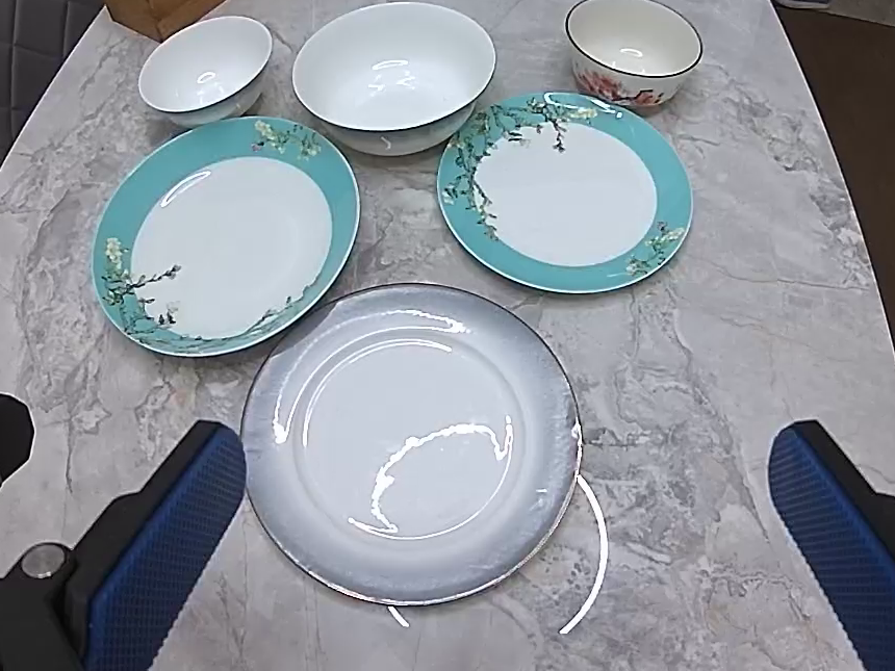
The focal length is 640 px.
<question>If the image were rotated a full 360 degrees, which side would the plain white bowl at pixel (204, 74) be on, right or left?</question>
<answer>left</answer>
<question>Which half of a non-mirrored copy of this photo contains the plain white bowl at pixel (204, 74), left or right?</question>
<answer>left</answer>
